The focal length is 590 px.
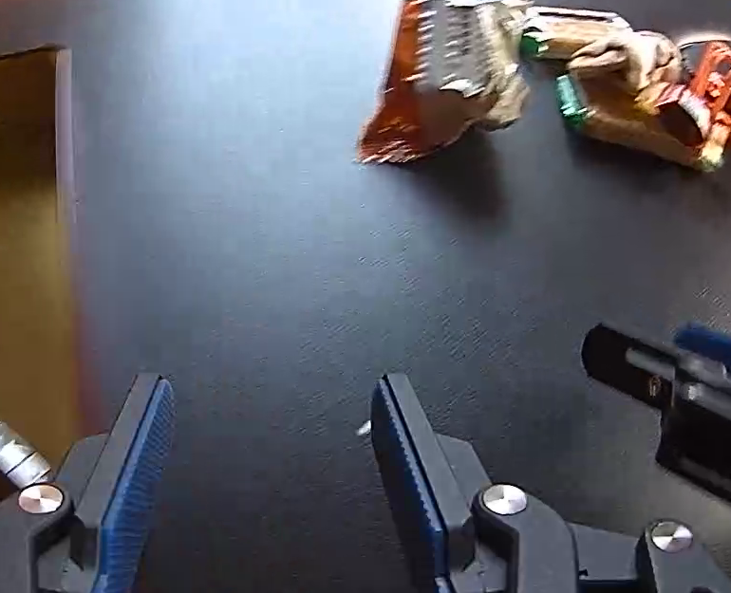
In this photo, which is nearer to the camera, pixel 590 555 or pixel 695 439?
pixel 590 555

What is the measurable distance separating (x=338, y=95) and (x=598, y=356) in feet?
0.696

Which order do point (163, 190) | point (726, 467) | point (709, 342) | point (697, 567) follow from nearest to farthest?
point (697, 567) → point (726, 467) → point (709, 342) → point (163, 190)

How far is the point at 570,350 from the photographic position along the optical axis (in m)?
0.238

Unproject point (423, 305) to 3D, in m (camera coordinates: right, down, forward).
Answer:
(0.024, 0.004, 0.243)

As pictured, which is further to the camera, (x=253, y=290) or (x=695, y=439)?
(x=253, y=290)

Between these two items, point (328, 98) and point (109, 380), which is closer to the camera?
point (109, 380)

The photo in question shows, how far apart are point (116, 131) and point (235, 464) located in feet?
0.627

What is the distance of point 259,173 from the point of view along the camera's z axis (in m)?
0.274

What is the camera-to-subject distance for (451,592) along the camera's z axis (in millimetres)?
72

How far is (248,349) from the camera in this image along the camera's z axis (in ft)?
0.727

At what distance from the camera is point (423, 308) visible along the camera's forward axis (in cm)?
24.2

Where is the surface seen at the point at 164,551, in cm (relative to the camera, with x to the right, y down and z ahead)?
(-6.3, 8.7, 17.4)

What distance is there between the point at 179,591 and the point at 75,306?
12.3 centimetres

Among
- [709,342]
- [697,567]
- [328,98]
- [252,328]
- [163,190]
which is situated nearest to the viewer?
[697,567]

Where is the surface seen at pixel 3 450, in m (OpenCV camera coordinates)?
(-0.107, 0.050, 0.149)

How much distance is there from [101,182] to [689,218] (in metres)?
0.317

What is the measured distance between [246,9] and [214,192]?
0.582ft

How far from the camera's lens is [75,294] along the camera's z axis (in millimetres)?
222

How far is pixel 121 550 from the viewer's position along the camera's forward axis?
0.076 m

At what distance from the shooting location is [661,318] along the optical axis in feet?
0.831

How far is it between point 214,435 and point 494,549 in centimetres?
14.2

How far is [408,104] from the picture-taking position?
0.283 metres
